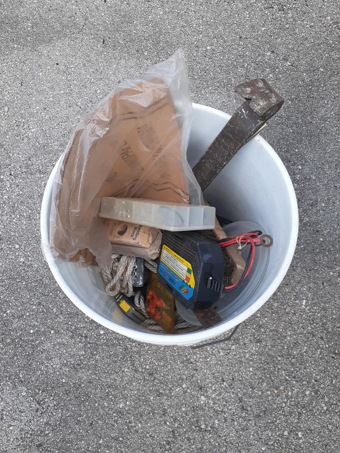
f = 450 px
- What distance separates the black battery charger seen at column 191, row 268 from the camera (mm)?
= 546
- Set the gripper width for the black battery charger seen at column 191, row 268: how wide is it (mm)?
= 84
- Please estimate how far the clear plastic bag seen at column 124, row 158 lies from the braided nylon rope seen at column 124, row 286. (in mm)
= 177
